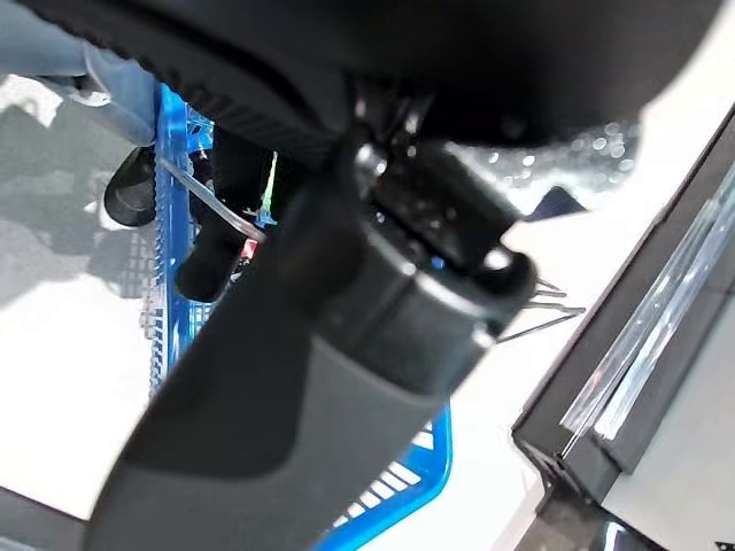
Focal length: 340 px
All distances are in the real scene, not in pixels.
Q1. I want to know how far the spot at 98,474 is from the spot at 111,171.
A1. Roughly 41.9 cm.

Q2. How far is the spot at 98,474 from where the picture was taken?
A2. Depth: 48.7 cm.

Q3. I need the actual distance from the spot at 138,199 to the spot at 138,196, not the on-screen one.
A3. Close to 0.3 cm.

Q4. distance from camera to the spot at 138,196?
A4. Estimated at 42.8 cm.

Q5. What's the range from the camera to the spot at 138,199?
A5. Roughly 43.0 cm.

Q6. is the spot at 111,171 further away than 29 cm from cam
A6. Yes.

